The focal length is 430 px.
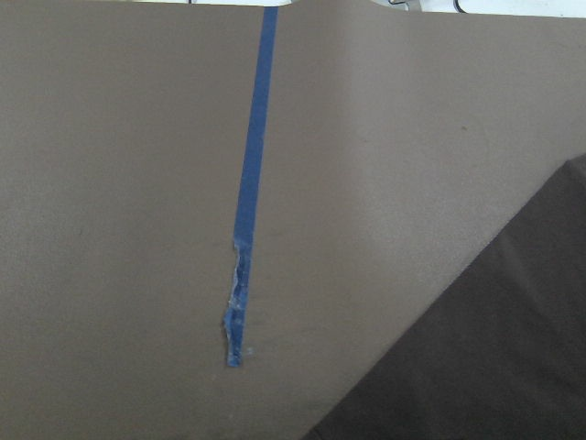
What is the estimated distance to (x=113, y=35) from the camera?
298 mm

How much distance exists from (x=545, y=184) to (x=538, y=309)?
0.075 m

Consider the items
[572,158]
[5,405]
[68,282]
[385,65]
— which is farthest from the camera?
[385,65]

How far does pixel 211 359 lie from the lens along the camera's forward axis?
0.590 feet

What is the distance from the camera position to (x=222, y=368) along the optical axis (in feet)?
0.584

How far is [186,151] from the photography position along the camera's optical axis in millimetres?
241

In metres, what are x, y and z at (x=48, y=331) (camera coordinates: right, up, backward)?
(-0.107, -0.048, -0.186)

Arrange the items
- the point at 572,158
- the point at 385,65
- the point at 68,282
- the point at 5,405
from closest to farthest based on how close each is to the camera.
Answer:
the point at 5,405, the point at 68,282, the point at 572,158, the point at 385,65

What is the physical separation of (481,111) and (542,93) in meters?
0.046

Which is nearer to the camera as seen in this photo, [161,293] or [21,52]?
[161,293]

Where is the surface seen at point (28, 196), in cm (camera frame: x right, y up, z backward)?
(-14.0, 1.4, -22.5)

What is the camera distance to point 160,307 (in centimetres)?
19.2

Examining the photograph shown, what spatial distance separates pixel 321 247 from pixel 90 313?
11.0 cm

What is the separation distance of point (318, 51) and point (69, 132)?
0.166m

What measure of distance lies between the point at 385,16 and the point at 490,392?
0.259 metres

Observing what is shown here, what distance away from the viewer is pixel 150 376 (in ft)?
0.578

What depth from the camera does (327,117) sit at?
0.256m

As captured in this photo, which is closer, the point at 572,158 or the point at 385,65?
the point at 572,158

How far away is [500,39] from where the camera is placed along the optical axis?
0.297 metres

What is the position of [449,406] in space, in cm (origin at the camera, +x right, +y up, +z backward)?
(6.2, -7.4, -17.0)

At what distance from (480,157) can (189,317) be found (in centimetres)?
17.8

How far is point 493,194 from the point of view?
226 millimetres

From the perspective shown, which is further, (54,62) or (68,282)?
(54,62)
